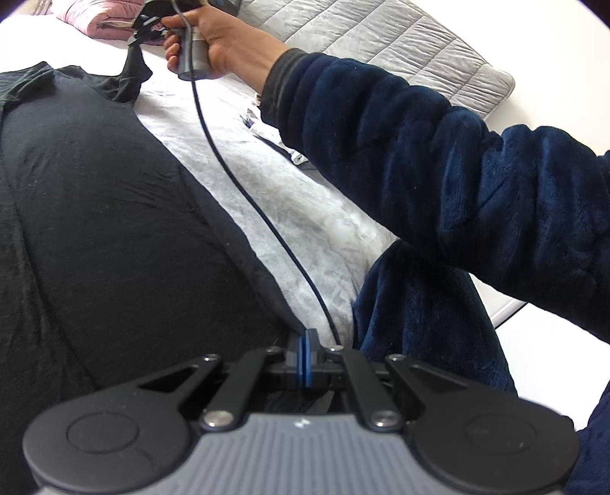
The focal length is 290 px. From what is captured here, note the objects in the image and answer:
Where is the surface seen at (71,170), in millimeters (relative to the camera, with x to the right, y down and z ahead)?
(-196, -83, 173)

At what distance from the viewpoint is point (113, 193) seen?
0.19 m

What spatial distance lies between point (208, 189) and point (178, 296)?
0.512ft

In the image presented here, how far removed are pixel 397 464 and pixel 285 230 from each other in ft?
0.96

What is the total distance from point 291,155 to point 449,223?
373 mm

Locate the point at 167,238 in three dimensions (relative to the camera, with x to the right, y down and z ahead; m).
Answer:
(-0.102, -0.023, 0.201)

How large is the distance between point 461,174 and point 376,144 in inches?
2.88

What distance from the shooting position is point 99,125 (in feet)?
0.76

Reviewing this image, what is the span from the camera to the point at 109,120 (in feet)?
0.82

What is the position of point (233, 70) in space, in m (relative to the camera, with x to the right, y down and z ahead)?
(-0.074, -0.218, 0.252)

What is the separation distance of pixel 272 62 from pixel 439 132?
0.580 ft

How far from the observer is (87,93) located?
25.6cm

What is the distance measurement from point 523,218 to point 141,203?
11.72 inches

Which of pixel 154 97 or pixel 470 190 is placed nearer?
pixel 470 190

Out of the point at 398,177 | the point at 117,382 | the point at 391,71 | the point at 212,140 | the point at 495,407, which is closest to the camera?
the point at 495,407

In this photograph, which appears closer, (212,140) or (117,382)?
(117,382)

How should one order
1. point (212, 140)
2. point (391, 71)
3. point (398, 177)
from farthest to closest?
point (391, 71)
point (212, 140)
point (398, 177)

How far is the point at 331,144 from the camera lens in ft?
0.75

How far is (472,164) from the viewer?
18.0 cm

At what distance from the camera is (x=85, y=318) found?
121mm

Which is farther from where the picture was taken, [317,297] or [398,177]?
[317,297]

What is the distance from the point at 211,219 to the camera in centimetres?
24.8

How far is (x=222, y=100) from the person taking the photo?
556mm
